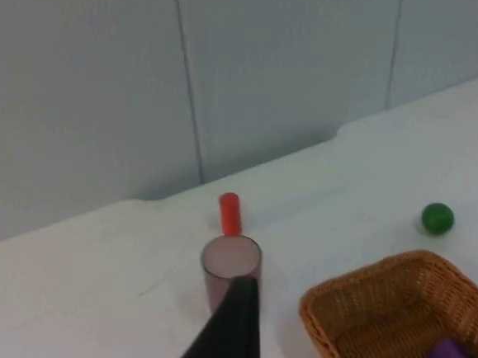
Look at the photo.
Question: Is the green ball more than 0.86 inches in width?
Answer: yes

